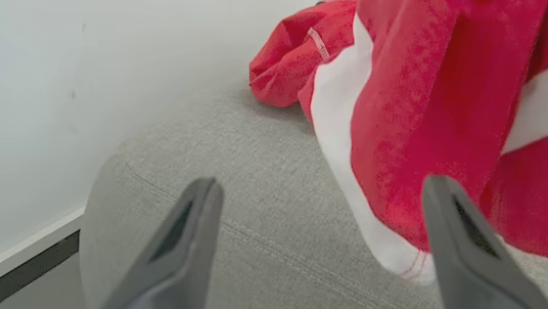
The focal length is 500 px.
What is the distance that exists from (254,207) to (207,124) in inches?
4.79

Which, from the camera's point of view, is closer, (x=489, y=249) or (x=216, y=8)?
(x=489, y=249)

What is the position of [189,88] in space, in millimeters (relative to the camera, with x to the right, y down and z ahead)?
(-148, -118, 903)

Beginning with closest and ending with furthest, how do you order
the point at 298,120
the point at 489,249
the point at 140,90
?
1. the point at 489,249
2. the point at 298,120
3. the point at 140,90

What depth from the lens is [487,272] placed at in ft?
0.258

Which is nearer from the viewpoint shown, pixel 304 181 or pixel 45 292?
pixel 304 181

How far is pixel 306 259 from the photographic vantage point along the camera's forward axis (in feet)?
1.268

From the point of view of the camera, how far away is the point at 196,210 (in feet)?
0.321

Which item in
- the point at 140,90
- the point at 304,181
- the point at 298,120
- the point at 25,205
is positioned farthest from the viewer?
the point at 140,90

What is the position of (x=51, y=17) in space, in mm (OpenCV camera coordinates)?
(-272, -168, 629)

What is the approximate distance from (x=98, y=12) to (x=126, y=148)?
10.90 inches

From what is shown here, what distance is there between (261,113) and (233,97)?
0.045 meters

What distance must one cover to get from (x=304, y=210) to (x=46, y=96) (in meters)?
0.426

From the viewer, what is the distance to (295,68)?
46.7 cm

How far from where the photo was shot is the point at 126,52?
750 mm

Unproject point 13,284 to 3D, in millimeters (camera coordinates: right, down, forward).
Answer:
(-368, 185, 731)

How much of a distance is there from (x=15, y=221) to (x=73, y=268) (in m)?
0.127

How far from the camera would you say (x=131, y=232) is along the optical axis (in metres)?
0.449

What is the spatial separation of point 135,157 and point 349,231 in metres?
0.219

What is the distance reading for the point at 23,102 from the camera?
0.641 m

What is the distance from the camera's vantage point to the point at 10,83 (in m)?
0.617

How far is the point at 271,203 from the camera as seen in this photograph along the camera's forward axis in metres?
0.420
